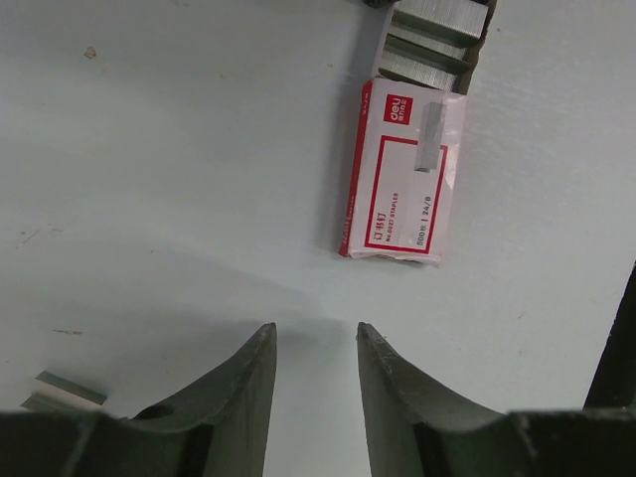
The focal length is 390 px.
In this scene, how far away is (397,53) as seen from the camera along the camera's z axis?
0.14 metres

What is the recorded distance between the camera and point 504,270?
0.17 m

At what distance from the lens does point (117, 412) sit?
0.16m

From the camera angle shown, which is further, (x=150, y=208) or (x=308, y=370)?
(x=308, y=370)

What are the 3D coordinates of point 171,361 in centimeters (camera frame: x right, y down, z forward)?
(-6.2, 5.0, 16.0)

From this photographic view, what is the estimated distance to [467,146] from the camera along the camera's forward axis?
0.511 feet

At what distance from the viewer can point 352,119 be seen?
147 millimetres

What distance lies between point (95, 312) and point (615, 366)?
0.24 meters

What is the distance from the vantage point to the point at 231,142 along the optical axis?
0.471 feet

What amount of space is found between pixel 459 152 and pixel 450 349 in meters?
0.09

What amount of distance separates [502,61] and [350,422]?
16.7 centimetres

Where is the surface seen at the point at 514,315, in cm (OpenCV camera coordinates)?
(8.9, 3.4, 17.8)

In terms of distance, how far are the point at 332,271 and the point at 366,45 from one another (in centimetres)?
8.7

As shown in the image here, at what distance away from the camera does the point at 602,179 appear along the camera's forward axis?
0.17 m

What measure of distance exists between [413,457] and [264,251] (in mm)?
105

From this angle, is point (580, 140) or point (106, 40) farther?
point (580, 140)

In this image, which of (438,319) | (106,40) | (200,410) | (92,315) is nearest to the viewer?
(200,410)

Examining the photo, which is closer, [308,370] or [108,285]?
[108,285]

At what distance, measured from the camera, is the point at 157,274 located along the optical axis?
5.95 inches

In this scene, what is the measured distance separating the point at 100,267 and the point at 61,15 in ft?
0.29

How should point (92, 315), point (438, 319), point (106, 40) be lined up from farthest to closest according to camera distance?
point (438, 319), point (92, 315), point (106, 40)

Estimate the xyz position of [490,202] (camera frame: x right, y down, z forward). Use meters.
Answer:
(0.071, -0.017, 0.163)

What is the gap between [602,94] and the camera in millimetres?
159
